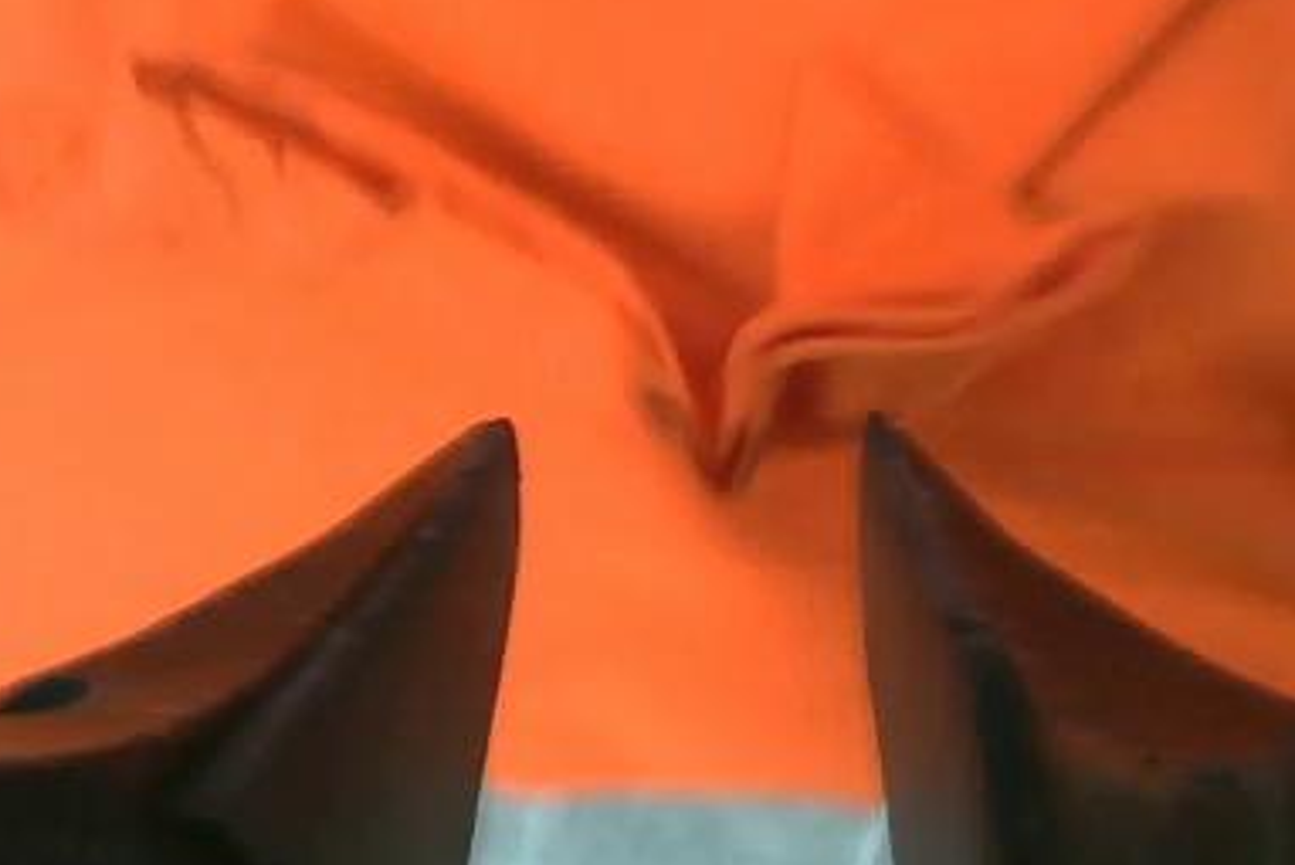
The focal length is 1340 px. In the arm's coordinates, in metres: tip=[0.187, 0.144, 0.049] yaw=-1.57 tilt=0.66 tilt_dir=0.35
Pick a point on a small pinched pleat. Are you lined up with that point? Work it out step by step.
Small pinched pleat: pixel (757, 378)
Going straight down, the gripper lands at: (756, 373)
Gap right in the picture ~ 0.000 m
Gap up in the picture ~ -0.001 m
Picture right, in the arm's axes = (cos(yaw), sin(yaw)) = (cos(-1.57), sin(-1.57)) = (0.001, -1.000)
Picture up, in the arm's axes = (-sin(yaw), cos(yaw)) = (1.000, 0.001)
Move = gap right * picture right + gap up * picture up = 0.000 * (0.001, -1.000) + (-0.001) * (1.000, 0.001) = (-0.001, 0.000) m
Goal = tip + move = (0.187, 0.144) + (-0.001, 0.000) = (0.186, 0.144) m
Length of the move = sqrt((-0.001)**2 + 0.000**2) = 0.001 m
Lined up (within 0.02 m)? 0.001 < 0.02, so yes
